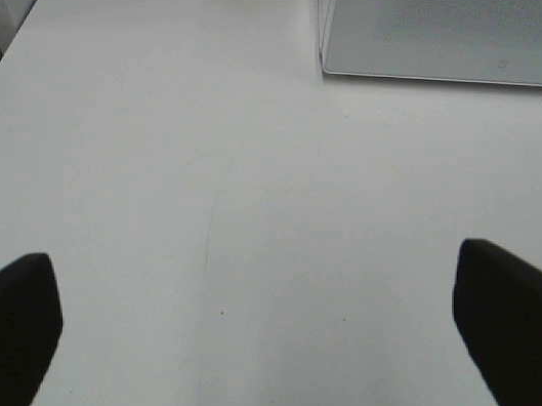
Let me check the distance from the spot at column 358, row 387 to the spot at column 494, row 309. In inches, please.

around 10.8 in

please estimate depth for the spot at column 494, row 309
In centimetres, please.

around 10.8 cm

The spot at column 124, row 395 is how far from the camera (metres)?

around 0.353 m

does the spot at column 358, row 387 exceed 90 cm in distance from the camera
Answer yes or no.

no

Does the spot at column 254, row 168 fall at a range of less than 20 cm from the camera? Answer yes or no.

no

